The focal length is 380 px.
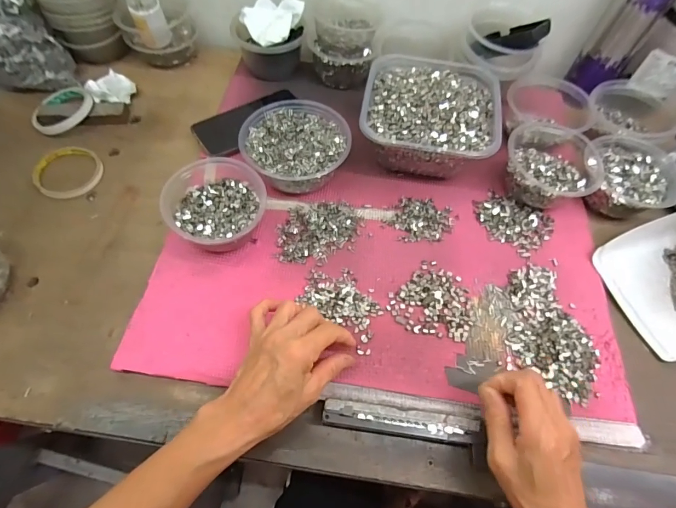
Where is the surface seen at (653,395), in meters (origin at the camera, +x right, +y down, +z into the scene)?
(0.330, 0.148, 0.403)

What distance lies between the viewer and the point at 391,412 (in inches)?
14.14

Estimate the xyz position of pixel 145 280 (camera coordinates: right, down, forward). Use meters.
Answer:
(-0.222, 0.030, 0.443)

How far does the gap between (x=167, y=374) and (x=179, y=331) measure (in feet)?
0.147

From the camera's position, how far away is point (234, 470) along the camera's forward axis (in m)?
0.926

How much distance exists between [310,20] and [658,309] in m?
0.593

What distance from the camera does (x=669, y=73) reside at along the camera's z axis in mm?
541

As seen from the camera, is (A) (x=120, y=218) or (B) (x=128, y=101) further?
(B) (x=128, y=101)

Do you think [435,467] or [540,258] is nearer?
[435,467]

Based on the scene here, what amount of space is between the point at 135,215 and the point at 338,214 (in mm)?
257

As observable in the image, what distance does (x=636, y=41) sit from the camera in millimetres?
529

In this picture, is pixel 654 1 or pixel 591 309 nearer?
pixel 591 309

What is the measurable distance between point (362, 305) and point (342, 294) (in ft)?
0.086

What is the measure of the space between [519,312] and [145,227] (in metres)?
0.453

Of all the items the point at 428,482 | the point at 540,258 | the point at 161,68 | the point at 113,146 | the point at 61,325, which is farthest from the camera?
the point at 161,68

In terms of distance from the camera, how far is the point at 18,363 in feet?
1.268

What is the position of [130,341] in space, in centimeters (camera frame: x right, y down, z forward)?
(-21.6, 9.1, 39.9)

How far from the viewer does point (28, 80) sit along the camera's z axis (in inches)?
22.09

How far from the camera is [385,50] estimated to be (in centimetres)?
62.2

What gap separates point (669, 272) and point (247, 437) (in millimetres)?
517

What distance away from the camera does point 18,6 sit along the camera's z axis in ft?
1.746

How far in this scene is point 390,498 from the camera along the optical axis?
2.716 ft

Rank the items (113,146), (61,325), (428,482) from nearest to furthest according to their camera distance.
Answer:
(428,482)
(61,325)
(113,146)
